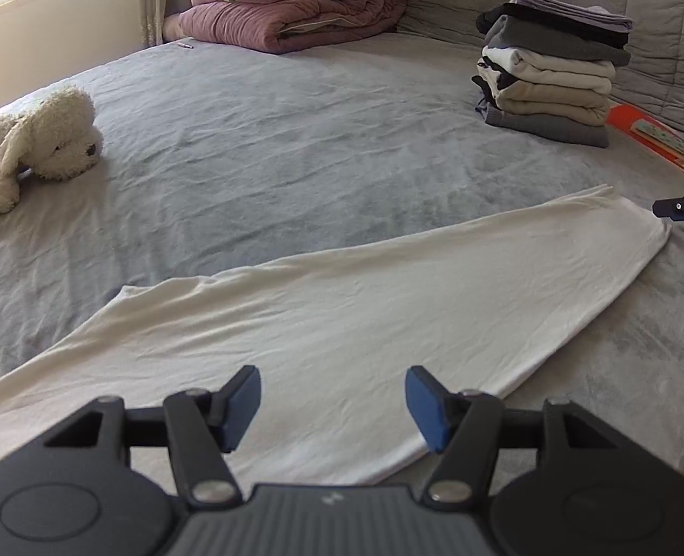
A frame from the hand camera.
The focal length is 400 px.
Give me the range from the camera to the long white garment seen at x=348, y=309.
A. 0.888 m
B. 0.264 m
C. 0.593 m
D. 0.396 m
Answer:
B
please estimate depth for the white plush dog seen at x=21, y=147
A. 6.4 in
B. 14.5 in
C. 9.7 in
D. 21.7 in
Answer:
B
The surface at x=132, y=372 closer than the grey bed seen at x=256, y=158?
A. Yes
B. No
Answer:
A
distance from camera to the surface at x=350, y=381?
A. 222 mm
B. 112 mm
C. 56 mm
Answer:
A
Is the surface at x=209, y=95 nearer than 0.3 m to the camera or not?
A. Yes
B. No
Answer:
B
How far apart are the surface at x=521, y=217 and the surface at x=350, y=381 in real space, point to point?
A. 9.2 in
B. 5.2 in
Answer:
A
